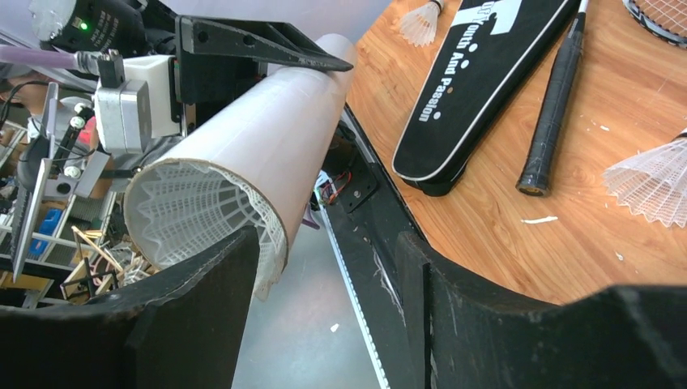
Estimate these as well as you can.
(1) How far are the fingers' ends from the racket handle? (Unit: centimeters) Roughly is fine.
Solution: 27 centimeters.
